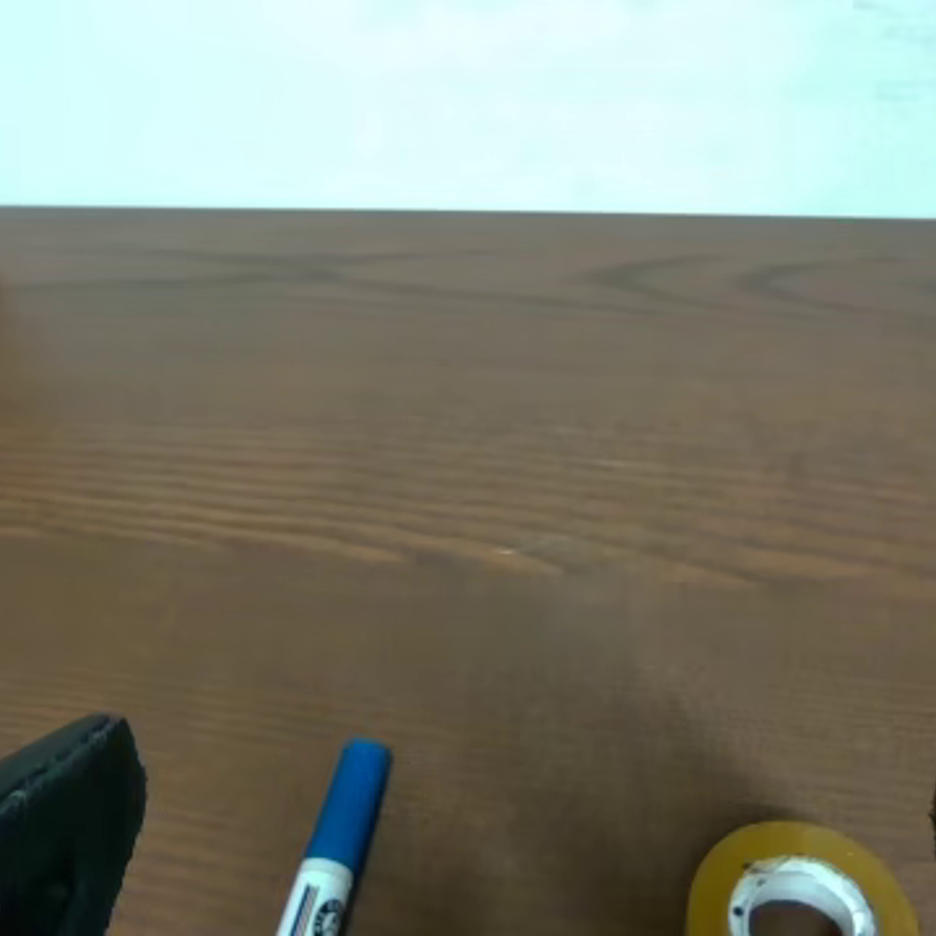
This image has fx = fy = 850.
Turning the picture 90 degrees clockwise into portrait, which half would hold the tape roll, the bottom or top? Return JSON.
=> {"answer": "bottom"}
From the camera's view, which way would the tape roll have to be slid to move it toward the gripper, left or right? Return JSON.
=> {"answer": "left"}
